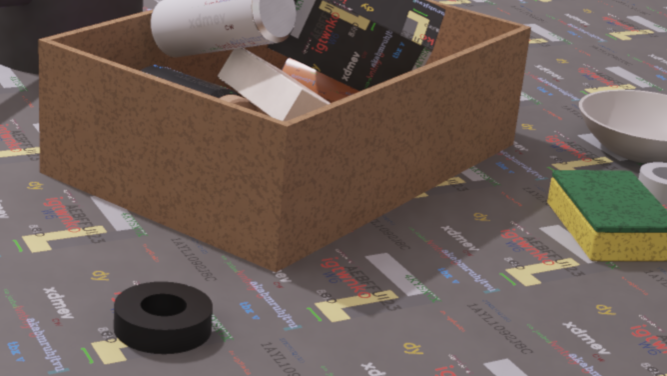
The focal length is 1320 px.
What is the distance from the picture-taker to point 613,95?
135.1cm

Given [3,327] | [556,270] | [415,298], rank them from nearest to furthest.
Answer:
[3,327]
[415,298]
[556,270]

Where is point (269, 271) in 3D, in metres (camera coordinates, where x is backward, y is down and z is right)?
(-1.009, 0.064, -0.049)

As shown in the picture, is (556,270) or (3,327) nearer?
(3,327)

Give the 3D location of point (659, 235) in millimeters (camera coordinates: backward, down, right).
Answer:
(-1072, 38, 265)

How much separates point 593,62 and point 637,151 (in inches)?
13.16

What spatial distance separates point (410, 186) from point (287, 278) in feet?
0.63

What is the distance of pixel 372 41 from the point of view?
1.15m

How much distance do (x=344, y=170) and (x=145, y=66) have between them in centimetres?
25.7

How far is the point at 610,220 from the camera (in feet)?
3.51

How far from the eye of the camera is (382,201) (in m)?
1.11

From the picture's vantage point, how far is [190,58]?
1251 millimetres

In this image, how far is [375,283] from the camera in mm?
1006

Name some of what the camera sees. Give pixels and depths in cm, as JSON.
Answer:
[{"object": "bowl", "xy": [649, 123], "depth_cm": 134.9}, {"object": "can", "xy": [224, 19], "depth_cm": 111.0}, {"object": "pot", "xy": [42, 3], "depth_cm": 133.0}]

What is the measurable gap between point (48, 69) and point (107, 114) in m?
0.07

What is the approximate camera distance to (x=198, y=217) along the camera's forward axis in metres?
1.04

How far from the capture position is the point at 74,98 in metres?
1.09
